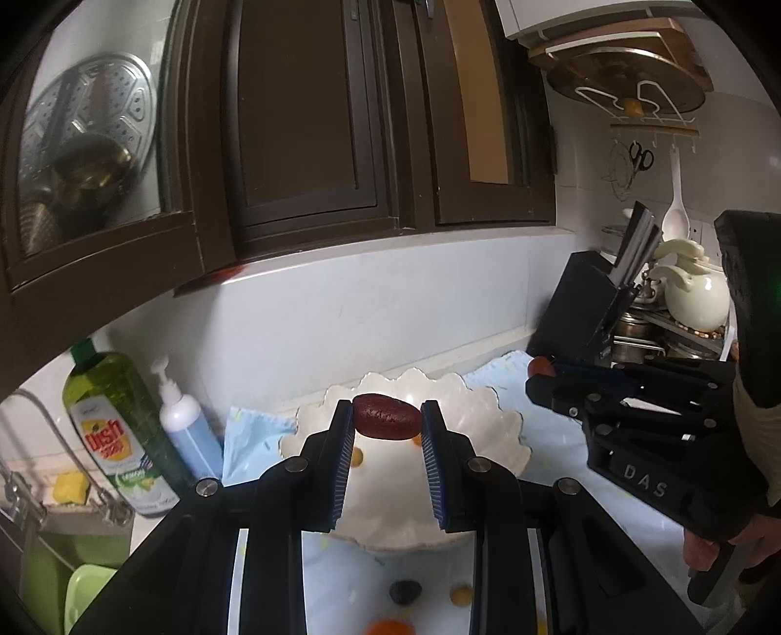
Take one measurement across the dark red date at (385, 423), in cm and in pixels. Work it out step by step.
Actual size ≈ 1.8 cm
Opposite edges: (383, 439), (389, 396)
Apparent size = sqrt((389 - 383)^2 + (439 - 396)^2) = 43 px
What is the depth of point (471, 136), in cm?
46.2
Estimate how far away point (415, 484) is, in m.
0.327
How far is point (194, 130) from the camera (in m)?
0.223
